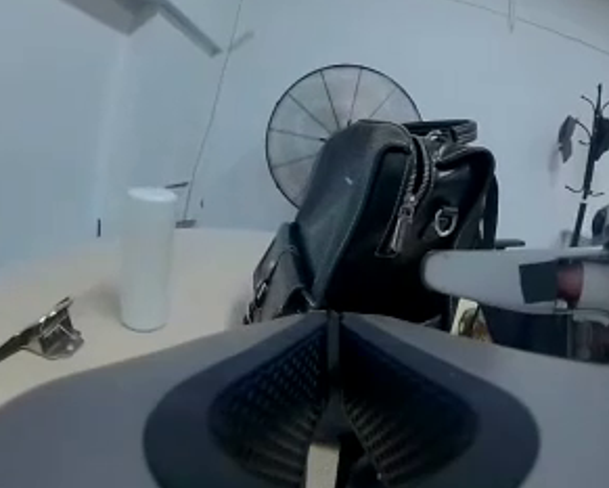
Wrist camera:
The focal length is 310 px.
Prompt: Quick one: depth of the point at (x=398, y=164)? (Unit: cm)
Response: 21.8

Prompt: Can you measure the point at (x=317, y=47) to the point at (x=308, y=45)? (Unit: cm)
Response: 5.0

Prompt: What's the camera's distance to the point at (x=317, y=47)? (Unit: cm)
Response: 154.7

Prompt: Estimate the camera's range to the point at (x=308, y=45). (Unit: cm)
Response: 154.5

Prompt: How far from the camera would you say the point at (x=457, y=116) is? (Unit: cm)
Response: 161.8

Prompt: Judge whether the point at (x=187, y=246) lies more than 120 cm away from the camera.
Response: nope

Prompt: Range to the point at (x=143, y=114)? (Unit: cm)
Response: 116.5

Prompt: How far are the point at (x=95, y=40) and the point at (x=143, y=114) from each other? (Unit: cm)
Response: 37.9

